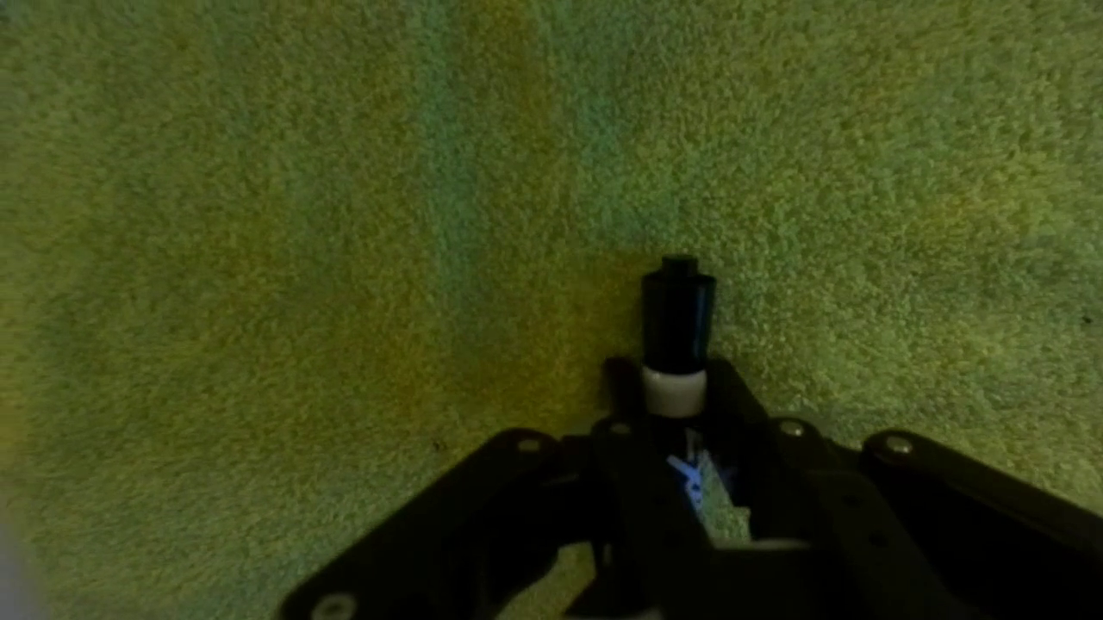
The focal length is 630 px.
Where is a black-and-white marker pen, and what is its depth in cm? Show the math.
Pixel: (679, 289)
Edge pixels: (642, 379), (706, 383)
Size in pixels = √((706 − 642)² + (383 − 379)²) = 64 px
Physical size ≈ 1.6 cm
Distance from the camera = focal length × physical size ÷ size in pixels = 630 × 1.6 ÷ 64 = 15.8 cm
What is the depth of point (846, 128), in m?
0.149
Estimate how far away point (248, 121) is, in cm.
15.7
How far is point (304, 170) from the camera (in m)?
0.159
